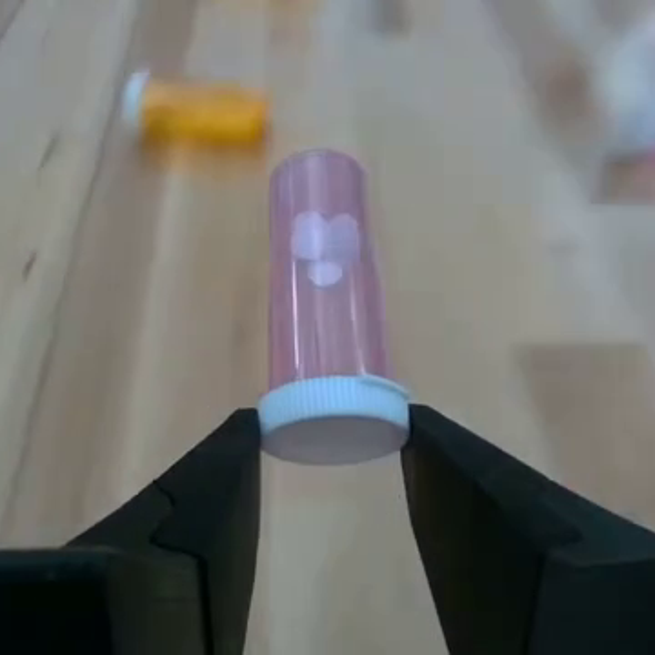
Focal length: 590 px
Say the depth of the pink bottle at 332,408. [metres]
Roughly 0.092 m from the viewpoint.
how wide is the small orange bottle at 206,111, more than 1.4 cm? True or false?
true
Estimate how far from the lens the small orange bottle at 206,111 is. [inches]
10.7 in.
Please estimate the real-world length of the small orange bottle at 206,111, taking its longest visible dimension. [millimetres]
Roughly 66 mm.
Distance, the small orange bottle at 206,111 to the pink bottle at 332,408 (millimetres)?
Around 216 mm, point to point.
